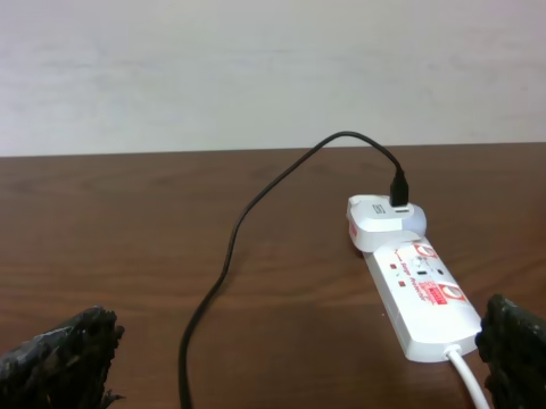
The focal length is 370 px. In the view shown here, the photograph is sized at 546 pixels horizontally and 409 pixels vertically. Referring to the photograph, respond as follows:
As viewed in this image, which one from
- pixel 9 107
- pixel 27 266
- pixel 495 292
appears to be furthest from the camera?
pixel 9 107

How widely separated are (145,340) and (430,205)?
0.359m

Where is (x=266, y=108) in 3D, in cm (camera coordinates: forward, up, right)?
(58.8, 15.3, -0.9)

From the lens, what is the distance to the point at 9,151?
0.604m

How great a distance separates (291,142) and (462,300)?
15.58 inches

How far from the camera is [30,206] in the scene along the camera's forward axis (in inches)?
18.83

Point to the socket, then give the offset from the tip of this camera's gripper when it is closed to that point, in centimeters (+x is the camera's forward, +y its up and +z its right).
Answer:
(422, 299), offset (19.5, -4.2, 11.6)

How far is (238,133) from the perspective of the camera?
607mm

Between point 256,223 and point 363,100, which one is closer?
point 256,223

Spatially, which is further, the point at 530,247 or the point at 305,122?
the point at 305,122

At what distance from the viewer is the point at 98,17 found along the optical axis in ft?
1.683

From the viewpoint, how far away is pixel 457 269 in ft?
1.165

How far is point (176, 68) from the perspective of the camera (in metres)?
0.552

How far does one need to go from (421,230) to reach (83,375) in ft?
1.054

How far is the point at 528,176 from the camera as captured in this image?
51.9 cm

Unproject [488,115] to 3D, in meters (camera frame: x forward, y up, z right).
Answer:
(0.610, 0.152, 0.368)

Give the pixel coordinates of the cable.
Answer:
(226, 268)

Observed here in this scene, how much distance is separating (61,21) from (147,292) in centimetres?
41.3

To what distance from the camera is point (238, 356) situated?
0.280 m
